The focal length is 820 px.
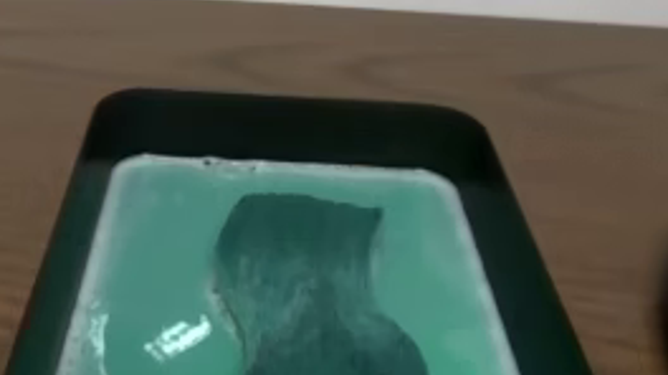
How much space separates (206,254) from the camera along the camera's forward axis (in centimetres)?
35.6

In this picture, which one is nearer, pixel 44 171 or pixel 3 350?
pixel 3 350

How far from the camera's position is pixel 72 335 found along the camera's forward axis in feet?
1.01

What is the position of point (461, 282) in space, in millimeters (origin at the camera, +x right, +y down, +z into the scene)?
(52, 40, 365)

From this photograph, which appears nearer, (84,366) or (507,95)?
(84,366)

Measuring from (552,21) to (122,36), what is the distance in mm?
314

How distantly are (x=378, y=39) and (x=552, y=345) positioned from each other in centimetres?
30.0

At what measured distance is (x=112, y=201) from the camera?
374 millimetres

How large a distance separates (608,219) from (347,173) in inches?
5.02

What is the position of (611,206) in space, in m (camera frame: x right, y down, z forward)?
(0.134, 0.009, 0.436)

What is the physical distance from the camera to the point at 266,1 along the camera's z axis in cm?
60.7

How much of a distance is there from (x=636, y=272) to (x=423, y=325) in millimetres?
114

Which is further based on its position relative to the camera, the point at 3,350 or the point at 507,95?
the point at 507,95

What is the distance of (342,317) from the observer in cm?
33.7

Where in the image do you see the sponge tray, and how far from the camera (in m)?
[44,312], 0.306 m

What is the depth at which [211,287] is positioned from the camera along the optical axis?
0.34 m

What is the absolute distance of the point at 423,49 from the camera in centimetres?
56.6

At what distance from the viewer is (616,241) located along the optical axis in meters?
0.41
